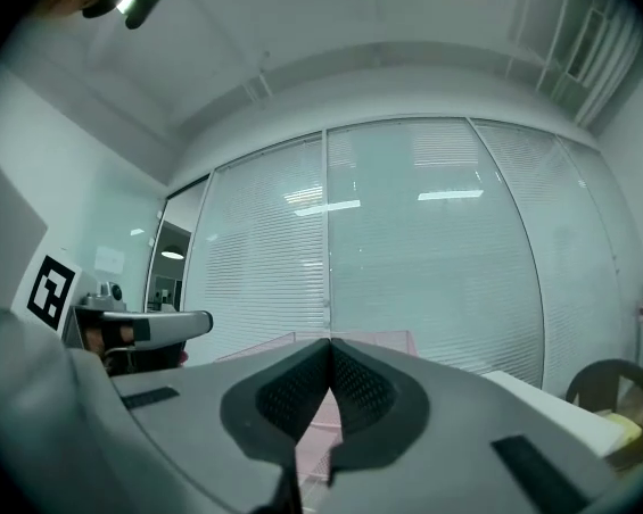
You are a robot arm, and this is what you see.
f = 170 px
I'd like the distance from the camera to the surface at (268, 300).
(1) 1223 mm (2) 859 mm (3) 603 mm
(2) 859 mm
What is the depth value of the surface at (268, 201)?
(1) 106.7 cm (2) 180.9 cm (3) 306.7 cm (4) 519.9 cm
(1) 106.7 cm
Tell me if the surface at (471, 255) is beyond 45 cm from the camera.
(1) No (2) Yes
(2) Yes
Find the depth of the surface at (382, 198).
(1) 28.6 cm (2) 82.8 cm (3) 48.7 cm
(2) 82.8 cm
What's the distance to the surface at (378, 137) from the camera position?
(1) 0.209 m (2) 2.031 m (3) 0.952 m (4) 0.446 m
(3) 0.952 m
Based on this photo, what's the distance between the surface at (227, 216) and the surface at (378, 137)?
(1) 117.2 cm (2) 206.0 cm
(1) 117.2 cm
